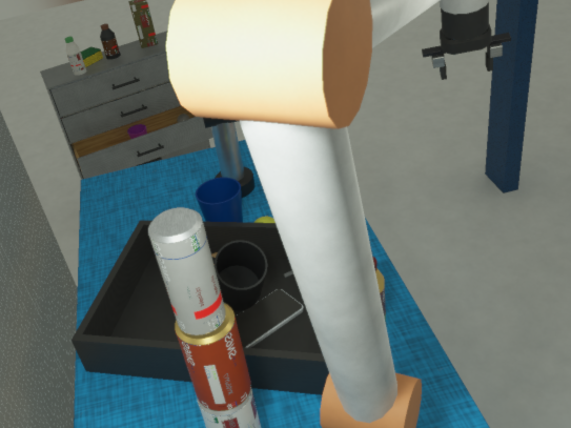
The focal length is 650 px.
How much distance separates the camera from the spot at [305, 98]?
[A] 21.1 inches
[B] 13.8 inches
[B] 13.8 inches
Which has the larger distance to the camera, the spot at [0, 189] or the phone at [266, 317]?
[A] the spot at [0, 189]
[B] the phone at [266, 317]
[A] the spot at [0, 189]
How far is the spot at [298, 316] from me, looking through this camera?
[A] 42.1 inches
[B] 59.6 inches
[C] 29.7 inches
[A] 42.1 inches
